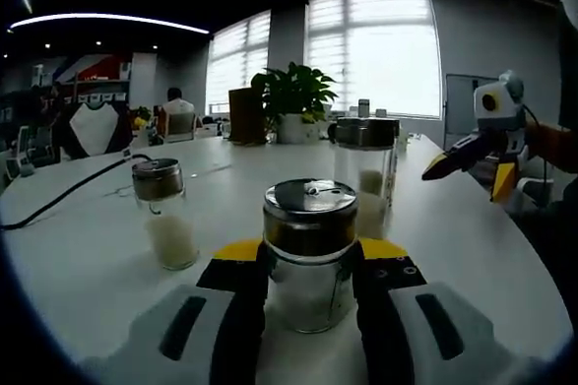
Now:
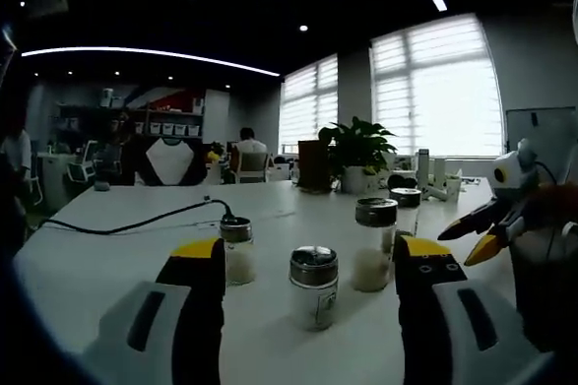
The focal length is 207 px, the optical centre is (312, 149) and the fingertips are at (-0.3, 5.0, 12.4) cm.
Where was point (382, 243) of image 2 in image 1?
[381, 175]
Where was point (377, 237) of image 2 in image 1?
[373, 165]
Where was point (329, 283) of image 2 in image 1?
[345, 247]
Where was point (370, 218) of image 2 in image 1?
[361, 135]
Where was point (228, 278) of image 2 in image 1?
[161, 261]
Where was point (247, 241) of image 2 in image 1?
[176, 195]
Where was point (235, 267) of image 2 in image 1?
[167, 240]
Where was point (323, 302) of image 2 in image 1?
[342, 284]
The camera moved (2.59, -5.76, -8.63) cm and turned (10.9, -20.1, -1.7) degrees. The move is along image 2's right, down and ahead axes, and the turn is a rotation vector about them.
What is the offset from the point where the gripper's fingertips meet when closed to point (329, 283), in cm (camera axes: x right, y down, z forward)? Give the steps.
Match in image 1: (345, 247)
Lens distortion: large, but it mostly cancels out here
With the camera's turn undone = (345, 247) rotated by (-10.9, 20.1, 1.7) degrees = (434, 322)
Disparity in x = 434 - 329 = 105 px
Pixels from centre = 434 - 312 = 122 px
Depth = (focal length * move right - pixels from centre * move ahead) / disparity = (207 * 2.59 - 122 * (-8.63)) / 105 = (536.13 - (-1052.86)) / 105 = 1588.99 / 105 = 15.1 cm
Right of the camera: about 1.5 cm
Down from the camera: about 11.5 cm
Offset = (right, down, depth) - fingertips = (1.5, 11.5, 15.1) - (-0.3, 5.0, 12.4) = (1.8, 6.5, 2.7) cm
Would the fingertips close on that exact spot? no
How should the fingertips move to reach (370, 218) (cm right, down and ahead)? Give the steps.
Match in image 1: (361, 135)
Lens distortion: small
With the camera's turn undone = (361, 135) rotated by (-10.9, 20.1, 1.7) degrees = (449, 179)
Disparity in x = 449 - 370 = 79 px
Pixels from centre = 449 - 312 = 137 px
Depth = (focal length * move right - pixels from centre * move ahead) / disparity = (207 * 2.59 - 137 * (-8.63)) / 79 = (536.13 - (-1182.31)) / 79 = 1718.44 / 79 = 21.8 cm
Right of the camera: about 6.6 cm
Down from the camera: about 7.8 cm
Offset = (right, down, depth) - fingertips = (6.6, 7.8, 21.8) - (-0.3, 5.0, 12.4) = (6.9, 2.8, 9.4) cm
Would the fingertips close on that exact spot? no
